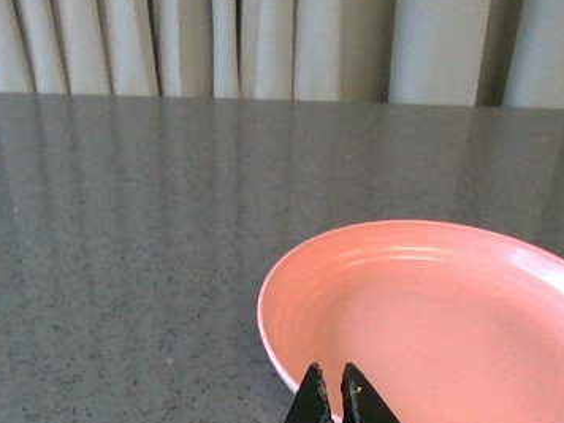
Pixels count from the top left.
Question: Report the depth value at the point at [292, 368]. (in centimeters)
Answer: 29.3 centimeters or so.

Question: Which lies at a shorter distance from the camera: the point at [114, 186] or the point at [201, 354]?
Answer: The point at [201, 354].

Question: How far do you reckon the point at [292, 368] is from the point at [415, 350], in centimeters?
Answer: 7.6 centimeters

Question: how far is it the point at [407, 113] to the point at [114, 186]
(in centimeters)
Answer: That's roughly 33.5 centimeters.

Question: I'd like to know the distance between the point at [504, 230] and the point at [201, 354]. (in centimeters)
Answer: Straight line: 25.2 centimeters.

